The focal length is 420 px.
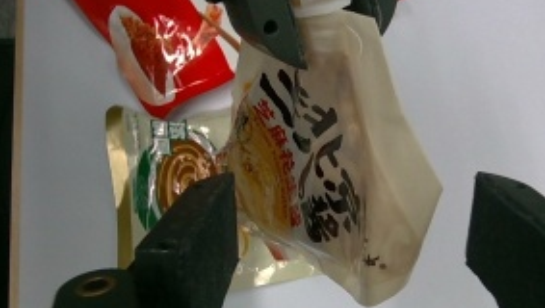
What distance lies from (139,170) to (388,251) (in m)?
0.196

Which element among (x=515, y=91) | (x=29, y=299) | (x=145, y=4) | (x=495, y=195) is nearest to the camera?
(x=495, y=195)

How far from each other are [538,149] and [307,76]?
299mm

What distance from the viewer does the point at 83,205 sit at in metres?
0.261

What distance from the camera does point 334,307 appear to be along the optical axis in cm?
25.8

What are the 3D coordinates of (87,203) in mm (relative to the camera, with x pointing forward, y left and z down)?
(262, 109, 30)

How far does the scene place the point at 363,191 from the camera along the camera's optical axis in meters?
0.096

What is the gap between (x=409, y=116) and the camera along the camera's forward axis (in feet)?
1.028

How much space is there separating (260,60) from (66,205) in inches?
7.34

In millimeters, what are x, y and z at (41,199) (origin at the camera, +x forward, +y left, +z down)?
(259, 134, 27)

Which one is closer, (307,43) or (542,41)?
(307,43)

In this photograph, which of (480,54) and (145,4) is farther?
(480,54)

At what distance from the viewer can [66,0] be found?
306 mm

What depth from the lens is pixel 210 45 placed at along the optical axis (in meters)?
0.295

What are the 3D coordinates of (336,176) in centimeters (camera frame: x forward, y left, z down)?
(10.8, -1.7, 0.6)

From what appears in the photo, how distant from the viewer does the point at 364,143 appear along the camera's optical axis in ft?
0.294

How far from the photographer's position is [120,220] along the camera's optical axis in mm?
259

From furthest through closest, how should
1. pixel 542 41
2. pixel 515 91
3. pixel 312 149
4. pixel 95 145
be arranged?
pixel 542 41 > pixel 515 91 > pixel 95 145 > pixel 312 149

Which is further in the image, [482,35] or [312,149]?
[482,35]

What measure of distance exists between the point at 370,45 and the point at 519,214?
4.4cm

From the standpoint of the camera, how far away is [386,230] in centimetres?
9.5

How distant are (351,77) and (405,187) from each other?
2.7 cm

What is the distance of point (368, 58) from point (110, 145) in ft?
0.727
